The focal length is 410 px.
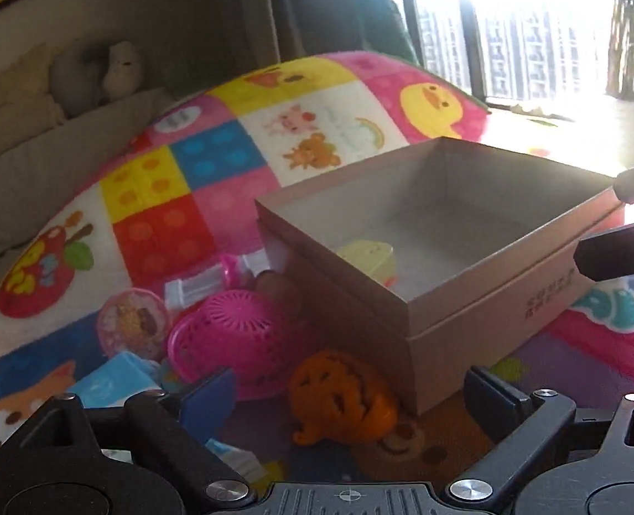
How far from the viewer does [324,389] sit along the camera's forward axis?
0.19 metres

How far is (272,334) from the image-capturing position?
0.22 meters

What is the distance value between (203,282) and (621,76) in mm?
1864

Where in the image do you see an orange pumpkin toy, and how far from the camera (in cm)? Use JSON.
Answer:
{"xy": [341, 397], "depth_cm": 18.3}

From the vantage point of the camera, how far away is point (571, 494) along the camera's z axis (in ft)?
0.16

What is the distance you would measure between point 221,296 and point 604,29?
2.18m

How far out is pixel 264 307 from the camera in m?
0.23

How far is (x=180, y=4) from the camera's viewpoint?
1.14 metres

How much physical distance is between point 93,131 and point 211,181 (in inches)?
31.24

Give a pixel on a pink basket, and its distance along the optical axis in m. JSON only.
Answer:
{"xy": [235, 331], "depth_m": 0.210}

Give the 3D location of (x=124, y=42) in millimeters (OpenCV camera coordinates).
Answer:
(-614, -674, 1072)

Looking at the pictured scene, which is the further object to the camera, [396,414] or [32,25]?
[32,25]

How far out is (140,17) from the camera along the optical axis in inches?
43.57

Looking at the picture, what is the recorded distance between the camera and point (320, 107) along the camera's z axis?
55.7 centimetres

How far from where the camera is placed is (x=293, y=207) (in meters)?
0.35

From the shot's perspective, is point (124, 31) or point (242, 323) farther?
point (124, 31)

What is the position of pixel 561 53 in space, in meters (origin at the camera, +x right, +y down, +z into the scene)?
(1.362, -1.183, 1.839)

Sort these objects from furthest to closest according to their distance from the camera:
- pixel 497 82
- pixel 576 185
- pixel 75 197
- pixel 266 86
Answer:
pixel 497 82 > pixel 266 86 > pixel 75 197 > pixel 576 185

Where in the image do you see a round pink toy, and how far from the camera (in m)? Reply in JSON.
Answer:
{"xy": [134, 322], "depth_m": 0.263}

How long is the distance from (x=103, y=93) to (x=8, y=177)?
0.38m
